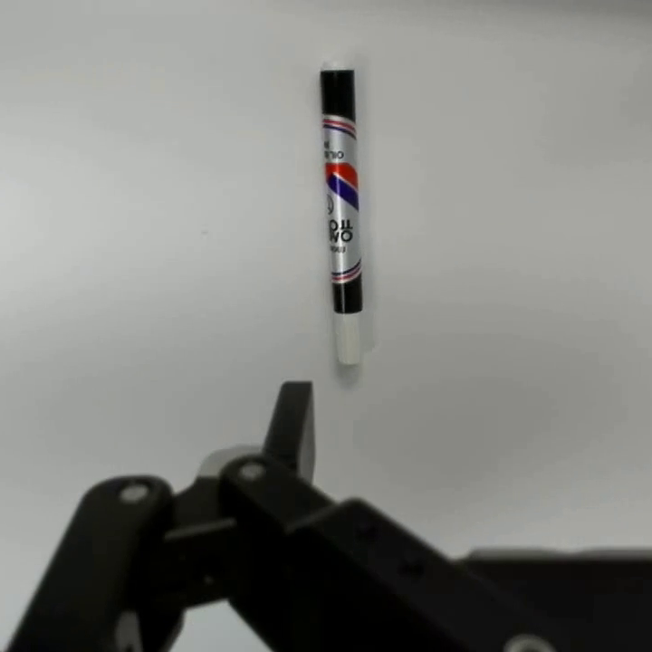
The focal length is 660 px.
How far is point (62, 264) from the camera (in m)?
0.331
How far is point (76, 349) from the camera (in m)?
0.345
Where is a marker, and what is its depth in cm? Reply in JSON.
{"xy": [337, 78], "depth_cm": 30.1}
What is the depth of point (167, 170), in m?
0.320
